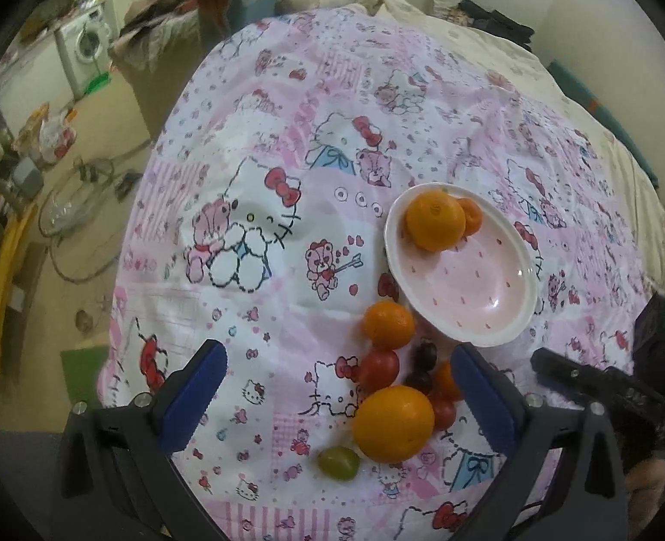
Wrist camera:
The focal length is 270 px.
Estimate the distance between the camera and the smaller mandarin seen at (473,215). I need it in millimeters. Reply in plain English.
It's roughly 270 mm from the lens.

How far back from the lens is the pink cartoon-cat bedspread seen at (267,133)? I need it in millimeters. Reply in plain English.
The depth is 274 mm.

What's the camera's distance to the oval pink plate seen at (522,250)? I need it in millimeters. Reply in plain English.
The depth is 272 mm.

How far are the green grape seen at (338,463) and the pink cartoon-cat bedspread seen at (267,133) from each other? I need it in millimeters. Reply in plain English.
The distance is about 330 mm.

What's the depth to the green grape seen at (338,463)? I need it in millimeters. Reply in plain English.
It's about 155 mm away.

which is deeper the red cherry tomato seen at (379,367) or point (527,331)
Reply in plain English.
Point (527,331) is deeper.

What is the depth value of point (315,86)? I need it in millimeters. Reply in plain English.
I'd estimate 342 mm.

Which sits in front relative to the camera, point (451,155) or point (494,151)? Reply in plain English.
That would be point (451,155).

